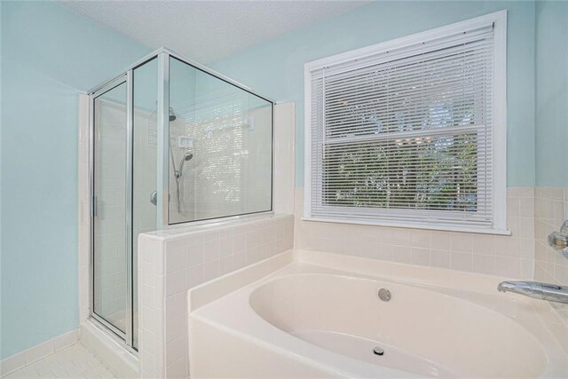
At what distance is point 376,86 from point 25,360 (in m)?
3.00

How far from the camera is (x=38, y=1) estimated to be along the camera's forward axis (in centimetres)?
175

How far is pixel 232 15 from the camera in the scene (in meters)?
2.00

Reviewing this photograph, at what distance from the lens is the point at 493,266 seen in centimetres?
151

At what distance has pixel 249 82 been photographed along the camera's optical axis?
2441 millimetres

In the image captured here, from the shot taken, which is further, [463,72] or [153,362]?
[463,72]

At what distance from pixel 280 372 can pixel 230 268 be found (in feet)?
2.21

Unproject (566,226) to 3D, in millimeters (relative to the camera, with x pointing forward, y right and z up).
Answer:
(939, 1035, -136)

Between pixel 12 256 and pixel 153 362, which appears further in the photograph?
pixel 12 256

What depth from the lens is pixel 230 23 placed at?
2100 millimetres

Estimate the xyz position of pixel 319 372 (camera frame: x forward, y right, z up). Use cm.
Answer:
(88, 12, -63)

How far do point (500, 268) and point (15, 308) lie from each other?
3023mm

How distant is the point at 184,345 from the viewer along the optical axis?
127cm

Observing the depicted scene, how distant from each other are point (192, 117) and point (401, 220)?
154 cm

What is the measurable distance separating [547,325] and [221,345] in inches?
58.8

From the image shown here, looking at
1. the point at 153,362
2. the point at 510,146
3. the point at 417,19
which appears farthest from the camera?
the point at 417,19

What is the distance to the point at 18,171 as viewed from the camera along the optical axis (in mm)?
1655

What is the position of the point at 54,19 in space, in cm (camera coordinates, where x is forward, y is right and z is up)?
(183, -164, 122)

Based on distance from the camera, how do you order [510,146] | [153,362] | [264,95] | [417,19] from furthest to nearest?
[264,95] → [417,19] → [510,146] → [153,362]

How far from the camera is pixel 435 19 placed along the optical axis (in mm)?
1660

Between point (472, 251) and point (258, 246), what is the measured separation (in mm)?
1335

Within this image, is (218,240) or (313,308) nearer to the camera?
(218,240)

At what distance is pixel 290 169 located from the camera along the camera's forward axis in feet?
7.11
